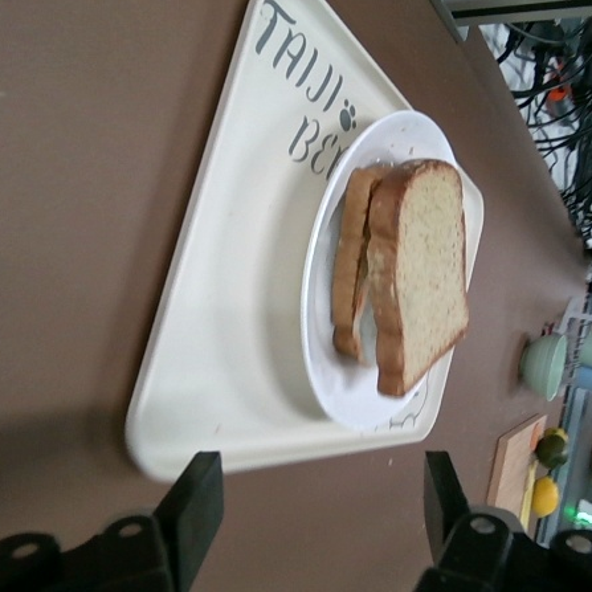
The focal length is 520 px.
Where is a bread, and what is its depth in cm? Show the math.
Position in the image: (417, 224)
Endpoints: (413, 162), (421, 376)
Apparent size = √((421 - 413)² + (376 - 162)²) = 214 px
Actual size ≈ 14.9 cm
Depth = focal length · actual size / apparent size = 520 · 14.9 / 214 = 36.2 cm
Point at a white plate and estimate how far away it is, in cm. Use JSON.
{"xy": [405, 135], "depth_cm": 37.5}
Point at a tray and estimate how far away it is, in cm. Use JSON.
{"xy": [223, 386], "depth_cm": 28.9}
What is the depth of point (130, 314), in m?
0.237
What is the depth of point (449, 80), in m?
0.486
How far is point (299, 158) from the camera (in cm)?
32.0
